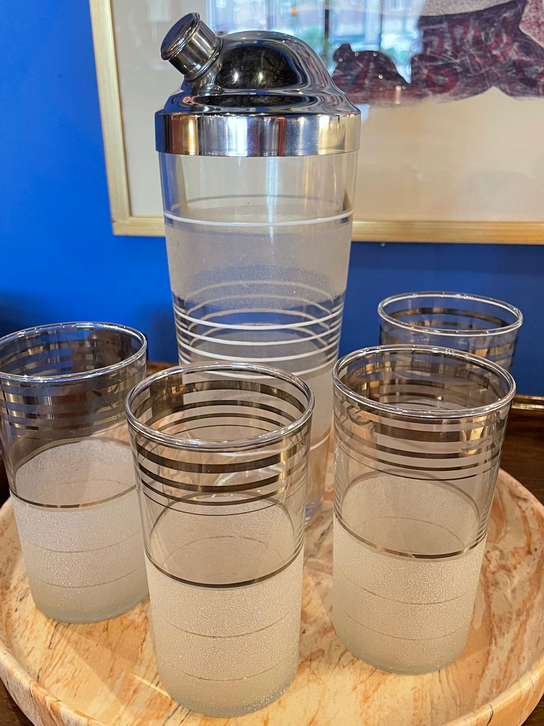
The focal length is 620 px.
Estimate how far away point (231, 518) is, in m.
0.318
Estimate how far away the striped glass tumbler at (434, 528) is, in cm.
34.6
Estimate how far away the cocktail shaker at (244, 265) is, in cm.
42.8
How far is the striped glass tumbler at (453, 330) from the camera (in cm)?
48.7
